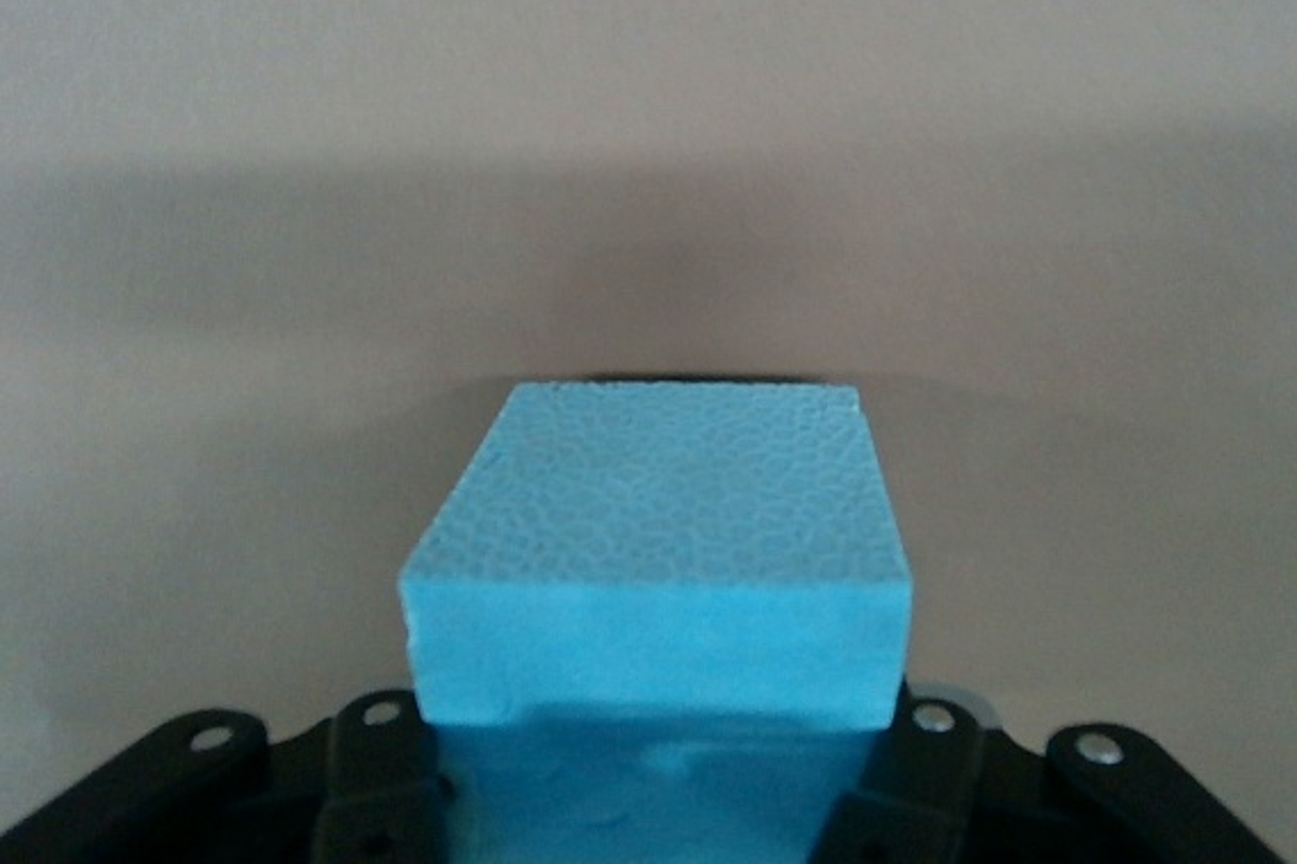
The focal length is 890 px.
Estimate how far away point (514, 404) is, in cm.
14.6
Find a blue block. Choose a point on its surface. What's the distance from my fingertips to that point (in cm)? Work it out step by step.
Where the fingertips would meet: at (681, 660), depth ≈ 16.4 cm
Blue block: at (662, 555), depth ≈ 10.7 cm
Forward = object depth - fingertip depth = 10.7 - 16.4 = -5.7 cm
Right of the fingertips ≈ 0.1 cm
Down from the fingertips ≈ -3.5 cm
Distance = √(forward² + right² + down²) = √((-5.7)² + 0.1² + (-3.5)²) = 6.7 cm
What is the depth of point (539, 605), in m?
0.10
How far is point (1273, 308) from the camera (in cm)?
16.3
